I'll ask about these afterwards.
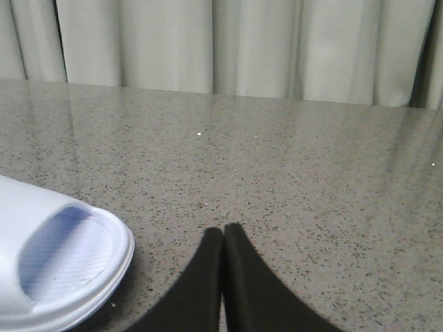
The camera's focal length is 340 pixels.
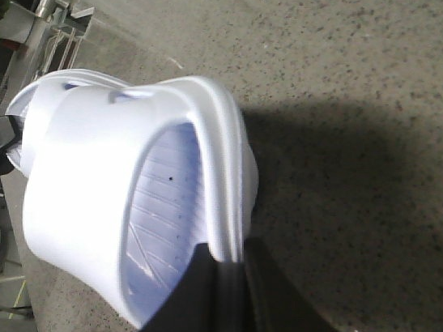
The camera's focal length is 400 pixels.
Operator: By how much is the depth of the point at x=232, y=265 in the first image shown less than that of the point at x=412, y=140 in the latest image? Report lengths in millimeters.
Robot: 92 mm
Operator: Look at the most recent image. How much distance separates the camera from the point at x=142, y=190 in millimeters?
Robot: about 158 mm
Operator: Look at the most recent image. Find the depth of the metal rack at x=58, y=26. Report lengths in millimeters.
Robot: about 1032 mm
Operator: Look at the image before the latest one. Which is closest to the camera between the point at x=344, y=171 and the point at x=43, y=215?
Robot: the point at x=43, y=215
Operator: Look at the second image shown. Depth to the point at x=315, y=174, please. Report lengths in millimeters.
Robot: about 217 mm
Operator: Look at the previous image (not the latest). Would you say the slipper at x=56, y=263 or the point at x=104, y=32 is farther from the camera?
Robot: the point at x=104, y=32
